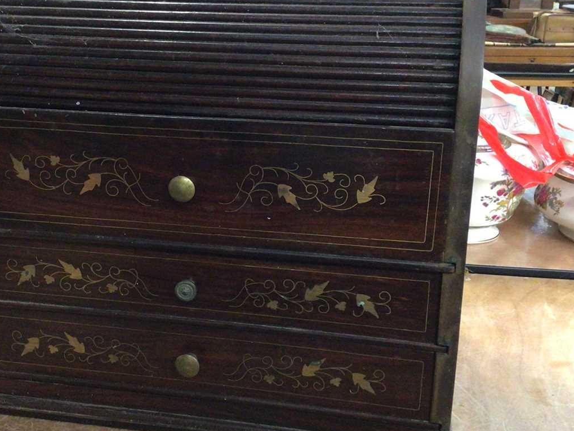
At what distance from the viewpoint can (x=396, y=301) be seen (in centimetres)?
108

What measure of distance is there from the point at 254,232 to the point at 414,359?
0.32 m

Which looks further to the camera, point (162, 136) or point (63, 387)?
point (63, 387)

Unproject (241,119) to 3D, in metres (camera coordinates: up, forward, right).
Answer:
(0.14, 1.01, -0.07)

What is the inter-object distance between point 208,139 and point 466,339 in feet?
2.55

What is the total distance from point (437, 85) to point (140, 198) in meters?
0.48

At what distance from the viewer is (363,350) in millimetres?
1118

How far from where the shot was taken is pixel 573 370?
1.41 meters

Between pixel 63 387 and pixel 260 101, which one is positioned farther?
pixel 63 387

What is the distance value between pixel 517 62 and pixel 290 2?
6.19 ft

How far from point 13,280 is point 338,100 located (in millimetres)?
625

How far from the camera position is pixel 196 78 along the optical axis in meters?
1.02

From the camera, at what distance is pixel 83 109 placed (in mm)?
1047

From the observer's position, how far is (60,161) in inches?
42.0

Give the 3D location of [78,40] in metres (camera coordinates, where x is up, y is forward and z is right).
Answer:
(0.27, 1.05, -0.33)

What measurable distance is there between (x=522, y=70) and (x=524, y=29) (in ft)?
3.03

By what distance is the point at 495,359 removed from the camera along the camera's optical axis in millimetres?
1446

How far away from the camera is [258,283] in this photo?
3.60ft

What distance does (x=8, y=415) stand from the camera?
48.1 inches

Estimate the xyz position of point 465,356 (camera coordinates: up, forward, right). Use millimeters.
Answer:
(-286, 1448, 360)
